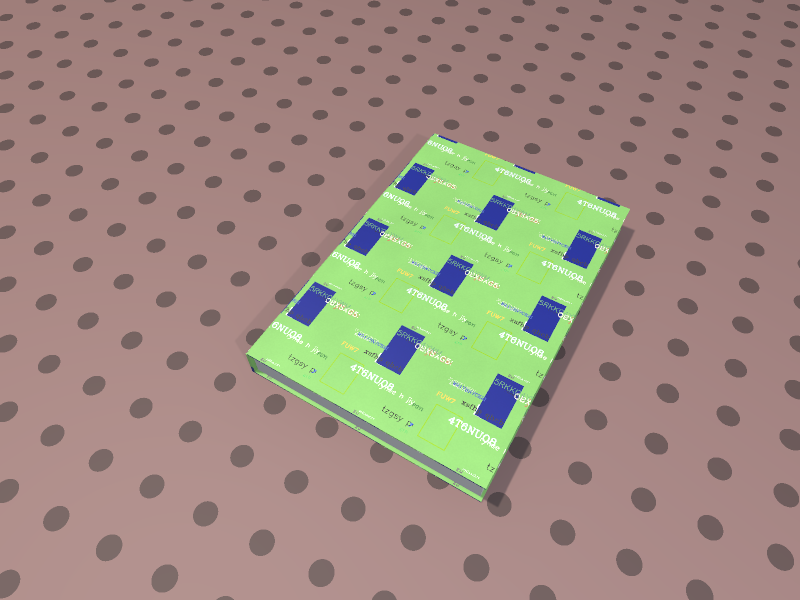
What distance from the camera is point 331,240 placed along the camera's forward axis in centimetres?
37.6

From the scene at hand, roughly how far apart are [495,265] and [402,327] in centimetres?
6.6

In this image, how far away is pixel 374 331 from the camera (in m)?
0.315

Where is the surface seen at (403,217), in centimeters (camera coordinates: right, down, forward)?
(0.2, -4.9, 36.2)

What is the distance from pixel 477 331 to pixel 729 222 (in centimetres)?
19.4

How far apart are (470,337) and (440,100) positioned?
0.722 ft

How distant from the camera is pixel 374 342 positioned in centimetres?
31.2

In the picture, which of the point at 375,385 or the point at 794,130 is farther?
the point at 794,130

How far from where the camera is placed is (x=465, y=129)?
1.434 feet

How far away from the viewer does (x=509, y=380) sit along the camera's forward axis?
300 mm

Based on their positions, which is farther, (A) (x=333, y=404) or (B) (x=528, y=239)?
(B) (x=528, y=239)

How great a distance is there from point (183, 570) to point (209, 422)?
0.069 metres

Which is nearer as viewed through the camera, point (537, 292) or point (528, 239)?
point (537, 292)

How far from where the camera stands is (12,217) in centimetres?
38.6

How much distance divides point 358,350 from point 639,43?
372 millimetres

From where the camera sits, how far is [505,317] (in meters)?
0.321

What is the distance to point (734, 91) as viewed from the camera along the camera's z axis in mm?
464

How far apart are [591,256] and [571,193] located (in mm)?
50

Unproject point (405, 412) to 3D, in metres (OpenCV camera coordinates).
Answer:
(0.003, 0.053, 0.289)

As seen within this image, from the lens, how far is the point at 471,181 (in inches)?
14.93

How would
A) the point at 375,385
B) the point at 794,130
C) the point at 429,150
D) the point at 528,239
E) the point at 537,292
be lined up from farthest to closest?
the point at 794,130 > the point at 429,150 > the point at 528,239 > the point at 537,292 > the point at 375,385

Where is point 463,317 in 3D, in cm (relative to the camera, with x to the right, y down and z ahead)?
(3.3, 0.9, 32.1)

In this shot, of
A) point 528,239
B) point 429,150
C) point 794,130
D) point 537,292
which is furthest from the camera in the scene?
point 794,130
